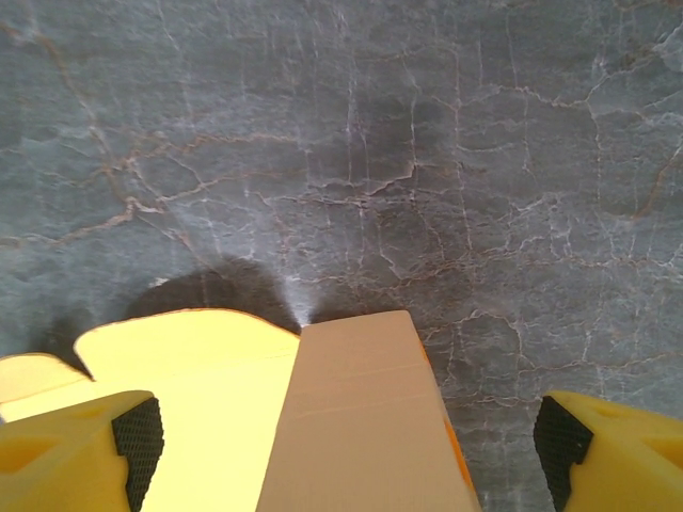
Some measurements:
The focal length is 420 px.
What's the distance from my viewpoint to point 216,410? Answer: Depth: 177 mm.
How long would a straight line from point 636,281 to point 526,223 be? Answer: Just about 45 mm.
Work out whether point 444,442 or point 175,328 is the more distant one. Answer: Point 175,328 is further.
Give me the depth of point 636,281. Answer: Somewhere near 146 mm.
